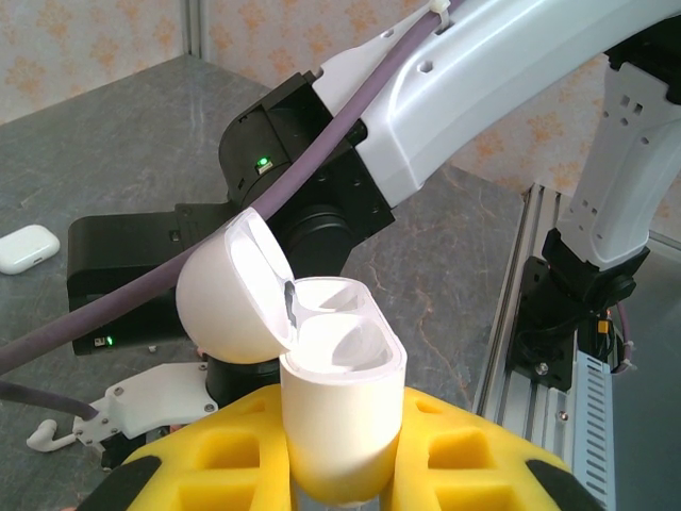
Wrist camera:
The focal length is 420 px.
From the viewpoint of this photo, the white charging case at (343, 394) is 2.4 inches away.
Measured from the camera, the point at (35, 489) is 11.9 inches away.
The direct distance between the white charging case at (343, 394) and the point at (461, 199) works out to 25.4 inches.
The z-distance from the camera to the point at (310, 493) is 2.7 inches.
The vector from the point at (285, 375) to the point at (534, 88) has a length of 7.2 inches.
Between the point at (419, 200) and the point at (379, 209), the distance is 18.3 inches.
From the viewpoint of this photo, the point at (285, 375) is 2.5 inches away.
